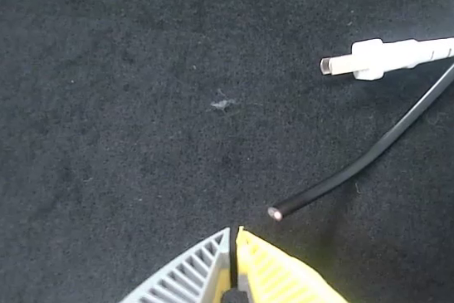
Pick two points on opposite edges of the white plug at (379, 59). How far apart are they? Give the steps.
Real size ~ 4.8 cm
Opposite edges: (322, 60), (441, 59)
Apparent size = sqrt((441 - 322)**2 + (60 - 59)**2) = 119 px
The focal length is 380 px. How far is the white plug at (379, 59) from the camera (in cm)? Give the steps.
Depth = focal length * real size / apparent size = 380 * 4.8 / 119 = 15.3 cm
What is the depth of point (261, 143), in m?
0.16
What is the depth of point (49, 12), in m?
0.18
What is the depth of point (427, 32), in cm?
16.3
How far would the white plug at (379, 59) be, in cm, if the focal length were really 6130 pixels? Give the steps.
Depth = focal length * real size / apparent size = 6130 * 4.8 / 119 = 247.3 cm
